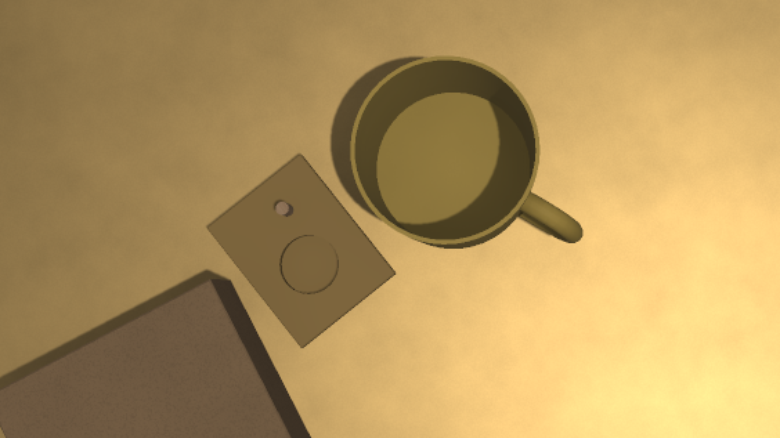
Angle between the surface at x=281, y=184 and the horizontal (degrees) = 0
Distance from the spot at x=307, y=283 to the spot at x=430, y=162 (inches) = 3
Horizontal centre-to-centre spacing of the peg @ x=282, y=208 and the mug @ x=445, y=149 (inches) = 3
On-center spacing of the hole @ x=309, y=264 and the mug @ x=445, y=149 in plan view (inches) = 3
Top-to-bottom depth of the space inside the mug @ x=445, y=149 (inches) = 4
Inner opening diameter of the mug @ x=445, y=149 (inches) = 3
